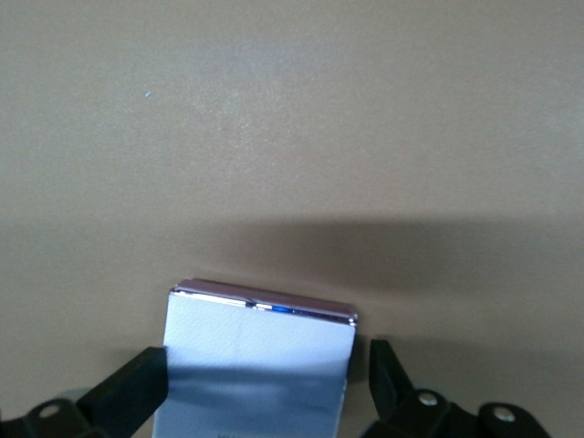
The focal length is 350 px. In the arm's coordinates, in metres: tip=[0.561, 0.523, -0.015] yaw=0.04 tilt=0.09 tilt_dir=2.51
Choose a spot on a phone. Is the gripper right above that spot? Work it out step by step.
Phone: pixel (260, 357)
Where the gripper would land: (271, 348)
Error right in the picture ≈ -0.001 m
Error up in the picture ≈ 0.008 m (as if seen from straight overhead; perspective puts the point's pixel below the landing spot)
Picture right, in the arm's axes = (cos(yaw), sin(yaw)) = (cos(0.04), sin(0.04)) = (0.999, 0.040)
Picture up, in the arm's axes = (-sin(yaw), cos(yaw)) = (-0.040, 0.999)
Move = error right × picture right + error up × picture up = -0.001 × (0.999, 0.040) + 0.008 × (-0.040, 0.999) = (-0.001, 0.008) m
Target = tip + move = (0.561, 0.523) + (-0.001, 0.008) = (0.560, 0.531) m
Length of the move = √((-0.001)² + 0.008²) = 0.008 m
Lined up (within 0.02 m)? 0.008 < 0.02, so yes
